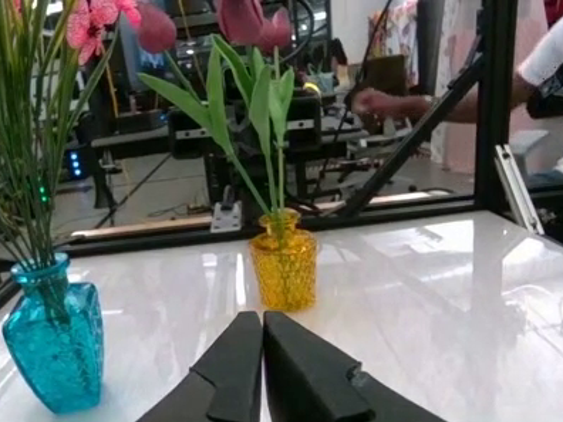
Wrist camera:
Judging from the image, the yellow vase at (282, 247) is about 0.105 metres long.
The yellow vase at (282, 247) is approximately 0.067 metres in width.
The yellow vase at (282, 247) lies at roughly 0.498 metres from the camera.
